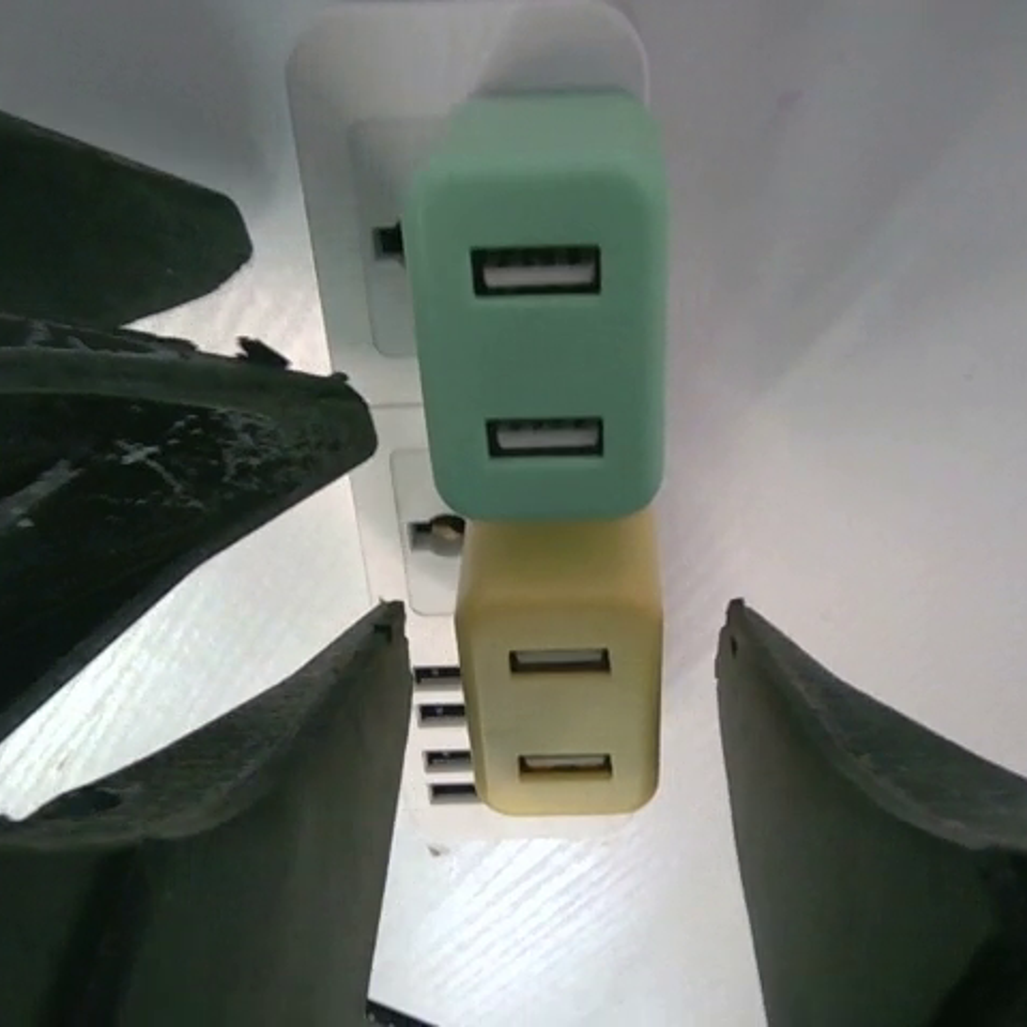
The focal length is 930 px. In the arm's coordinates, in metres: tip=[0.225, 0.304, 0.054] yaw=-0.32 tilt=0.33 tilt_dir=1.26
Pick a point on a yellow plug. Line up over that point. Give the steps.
Yellow plug: pixel (559, 685)
Where the gripper would land: (564, 618)
Error right in the image ≈ -0.001 m
Error up in the image ≈ 0.015 m (measured in the arm's xy plane; from this camera angle, the point appears below the landing spot)
Image right, in the arm's axes = (cos(yaw), sin(yaw)) = (cos(-0.32), sin(-0.32)) = (0.949, -0.315)
Image up, in the arm's axes = (-sin(yaw), cos(yaw)) = (0.315, 0.949)
Move = error right × image right + error up × image up = -0.001 × (0.949, -0.315) + 0.015 × (0.315, 0.949) = (0.004, 0.015) m
Goal = tip + move = (0.225, 0.304) + (0.004, 0.015) = (0.229, 0.319) m
Length of the move = √(0.004² + 0.015²) = 0.016 m
Already lined up (within 0.02 m)? 0.016 < 0.02, so yes
